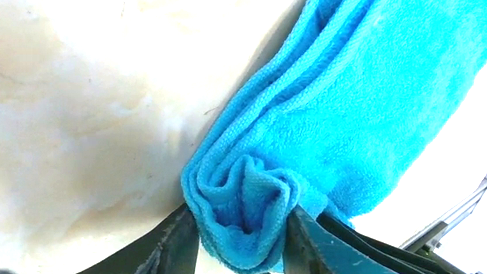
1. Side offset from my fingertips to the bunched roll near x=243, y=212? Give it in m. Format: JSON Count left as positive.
{"left_m": -0.003}
